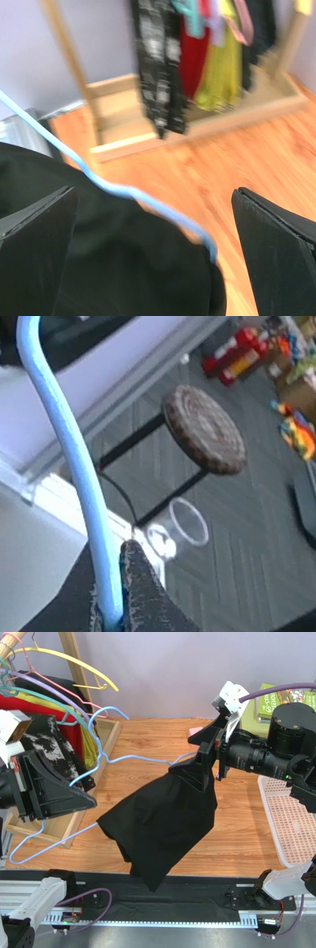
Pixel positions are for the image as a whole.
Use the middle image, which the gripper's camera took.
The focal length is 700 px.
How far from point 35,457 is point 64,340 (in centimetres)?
52.8

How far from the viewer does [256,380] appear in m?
4.969

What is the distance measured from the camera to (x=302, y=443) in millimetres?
4781

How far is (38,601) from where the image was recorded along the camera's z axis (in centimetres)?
95.1

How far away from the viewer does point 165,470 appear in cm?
316.9

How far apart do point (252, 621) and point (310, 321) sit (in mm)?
3018

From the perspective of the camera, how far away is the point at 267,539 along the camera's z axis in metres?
3.601

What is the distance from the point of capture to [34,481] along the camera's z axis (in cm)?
108.2

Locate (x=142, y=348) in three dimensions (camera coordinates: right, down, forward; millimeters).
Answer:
(-23, -172, 943)

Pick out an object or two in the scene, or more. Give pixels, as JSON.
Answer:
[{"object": "wire", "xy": [30, 324]}]

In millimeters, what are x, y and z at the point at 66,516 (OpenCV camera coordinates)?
(-148, 66, 1104)

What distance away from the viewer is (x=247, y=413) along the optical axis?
444.3 centimetres

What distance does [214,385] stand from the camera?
4.284 meters
